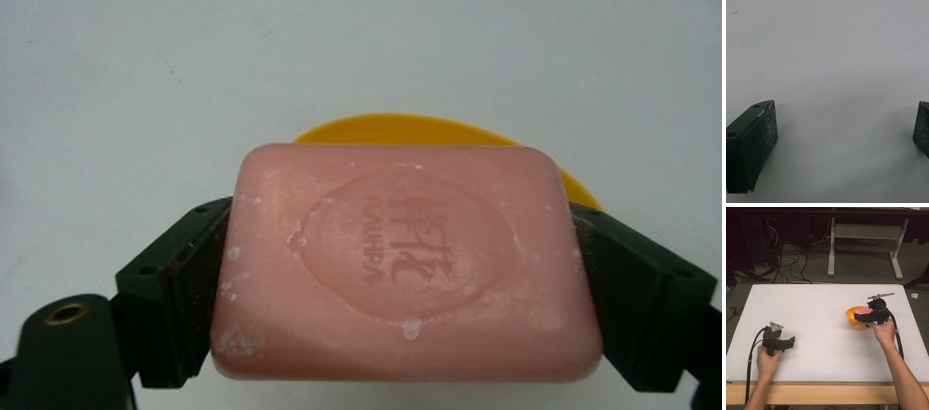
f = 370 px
By my estimate, the pink soap @ (x=401, y=263) is 7.2 cm from the camera.
By my estimate, the point at (x=561, y=286) is 7.0 cm from the camera.
By my estimate, the point at (x=695, y=57) is 21.4 cm from the camera.
By my estimate, the point at (x=462, y=391) is 15.7 cm from the camera.
